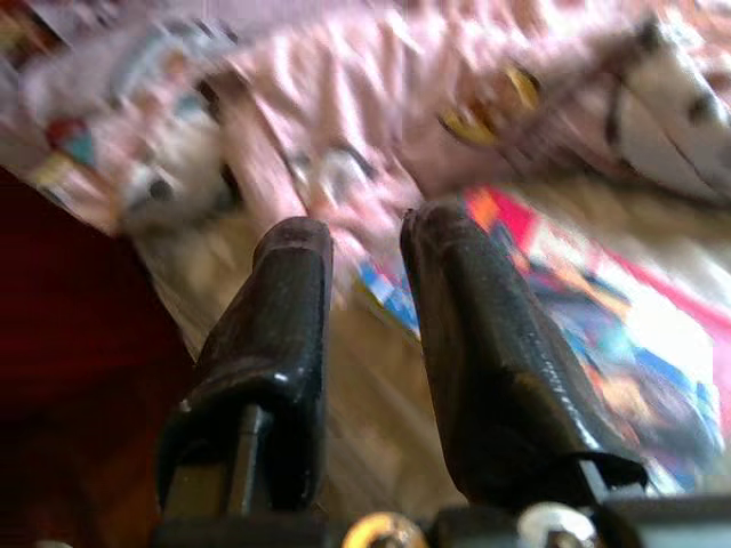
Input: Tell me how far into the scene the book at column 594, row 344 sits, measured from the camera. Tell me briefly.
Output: Roughly 26.3 cm from the viewpoint.
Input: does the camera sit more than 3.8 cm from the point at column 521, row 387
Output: Yes
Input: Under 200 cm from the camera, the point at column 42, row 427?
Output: Yes
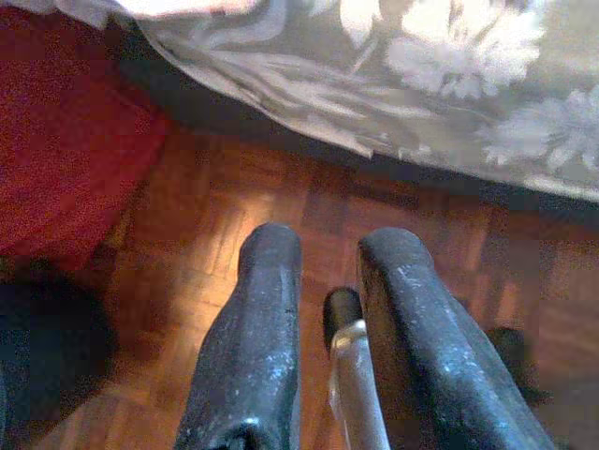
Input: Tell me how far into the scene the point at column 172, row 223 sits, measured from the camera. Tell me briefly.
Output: Roughly 69.7 cm from the viewpoint.
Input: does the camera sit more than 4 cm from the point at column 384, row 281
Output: Yes
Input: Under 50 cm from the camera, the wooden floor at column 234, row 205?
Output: No
